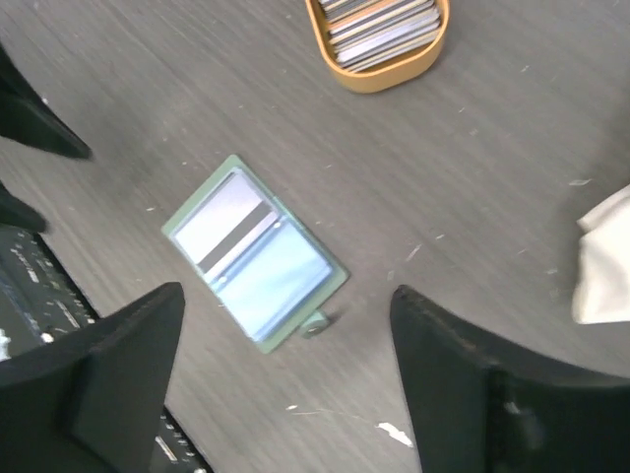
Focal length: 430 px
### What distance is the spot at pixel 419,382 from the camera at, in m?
It's roughly 0.115m from the lens.

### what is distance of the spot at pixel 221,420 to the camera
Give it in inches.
15.1in.

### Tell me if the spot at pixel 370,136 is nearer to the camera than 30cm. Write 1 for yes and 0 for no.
0

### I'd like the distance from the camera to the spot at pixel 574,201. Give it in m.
The spot at pixel 574,201 sits about 0.336m away.

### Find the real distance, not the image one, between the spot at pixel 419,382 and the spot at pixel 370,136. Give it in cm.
Close to 29.0cm.

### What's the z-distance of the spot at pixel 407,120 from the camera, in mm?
The depth is 370mm.

